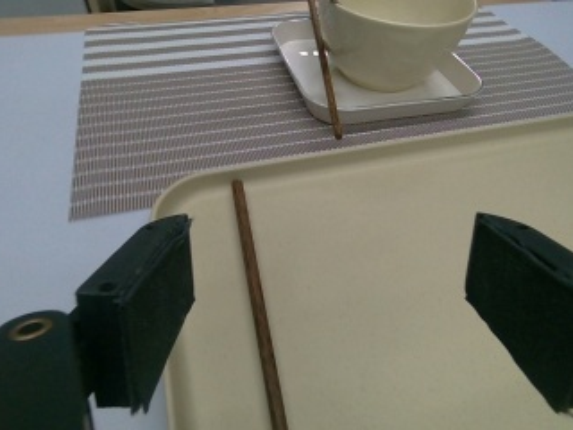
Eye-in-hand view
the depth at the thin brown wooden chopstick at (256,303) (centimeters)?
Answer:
approx. 18.5 cm
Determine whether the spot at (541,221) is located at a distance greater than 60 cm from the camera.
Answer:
no
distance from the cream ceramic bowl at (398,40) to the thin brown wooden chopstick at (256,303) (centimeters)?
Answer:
approx. 19.9 cm
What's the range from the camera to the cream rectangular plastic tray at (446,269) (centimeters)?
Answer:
approx. 20.6 cm
